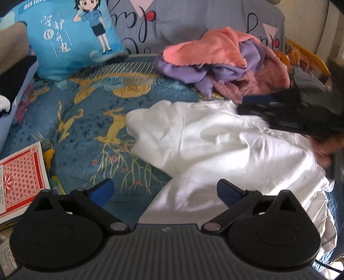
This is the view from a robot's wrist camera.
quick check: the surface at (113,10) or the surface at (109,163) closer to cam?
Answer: The surface at (109,163) sits closer.
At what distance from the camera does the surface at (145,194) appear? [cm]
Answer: About 20.3 centimeters.
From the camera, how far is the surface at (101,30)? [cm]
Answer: It's about 39.6 centimeters away.
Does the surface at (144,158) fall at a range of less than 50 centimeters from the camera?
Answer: Yes
